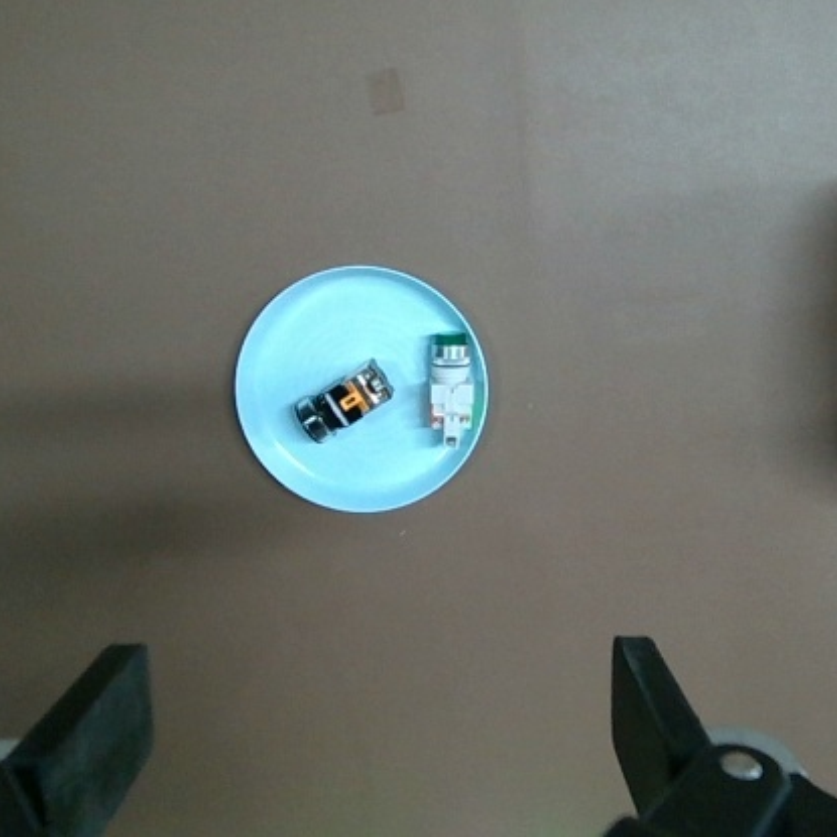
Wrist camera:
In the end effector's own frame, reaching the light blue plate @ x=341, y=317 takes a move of 6.0 cm left, 5.8 cm up and 41.9 cm forward.
